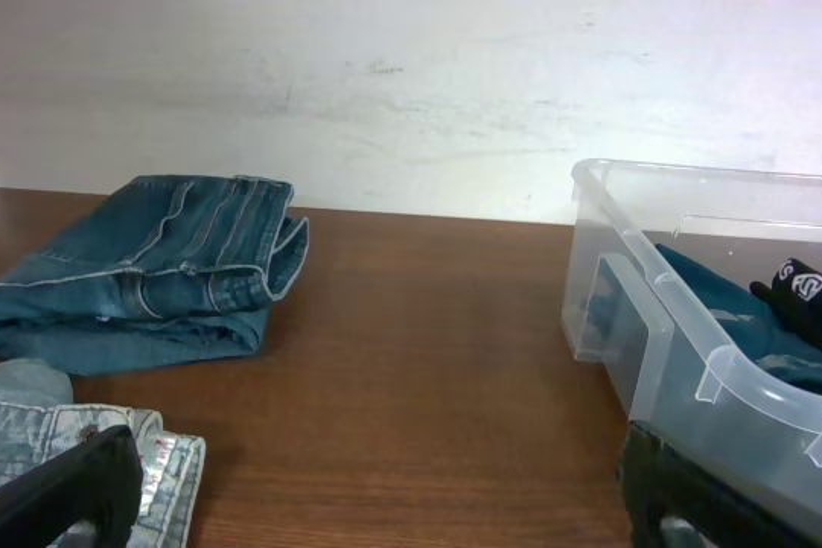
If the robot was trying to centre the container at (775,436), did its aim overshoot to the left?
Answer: yes
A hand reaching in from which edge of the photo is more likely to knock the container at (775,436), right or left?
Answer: right
